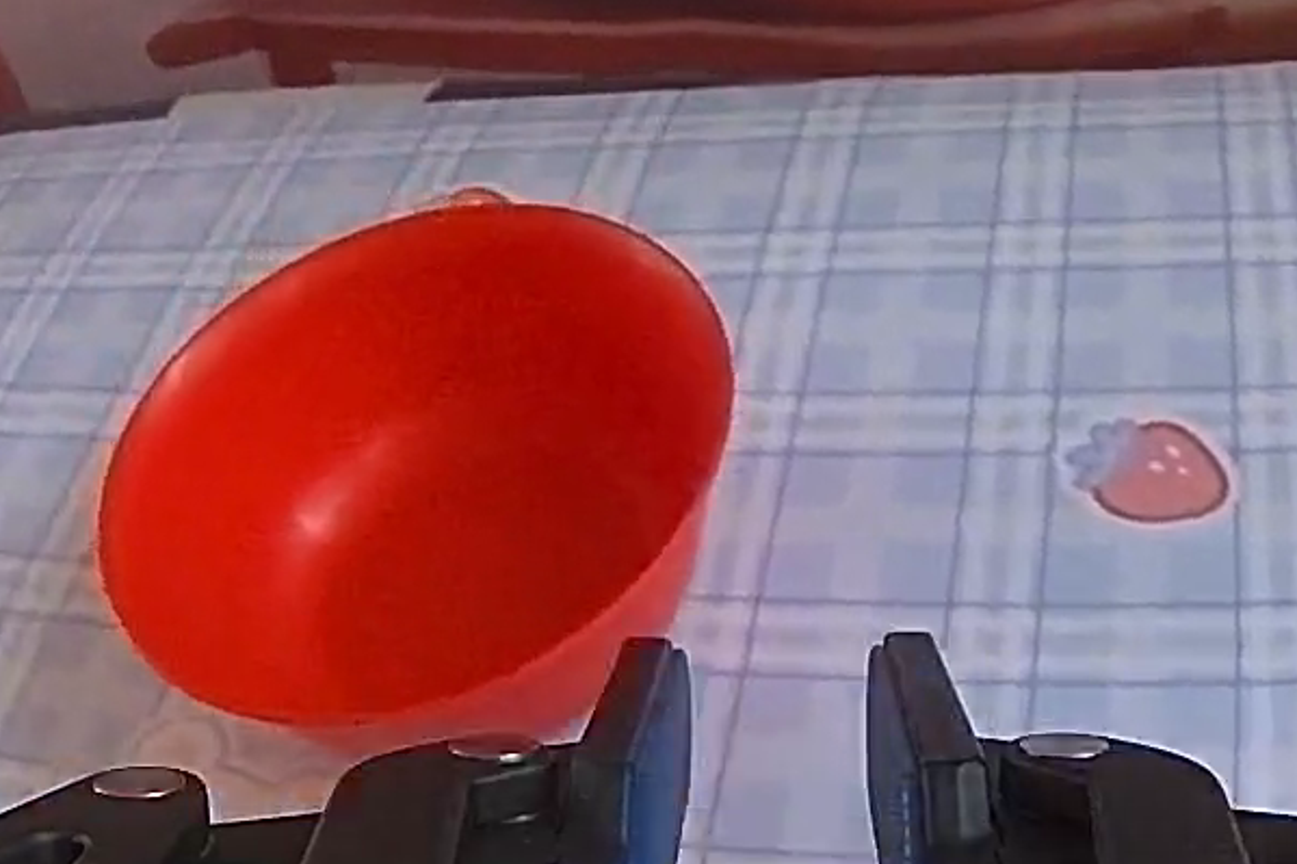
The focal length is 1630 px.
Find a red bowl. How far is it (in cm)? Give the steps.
Position in the image: (408, 494)
Opposite edges: (351, 734), (472, 207)
Apparent size = sqrt((472 - 351)^2 + (734 - 207)^2) = 541 px
Physical size ≈ 10.5 cm
Depth = focal length * physical size / apparent size = 1630 * 10.5 / 541 = 31.6 cm
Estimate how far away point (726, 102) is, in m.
0.422
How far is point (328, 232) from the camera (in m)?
0.410
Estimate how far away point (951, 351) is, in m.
0.338
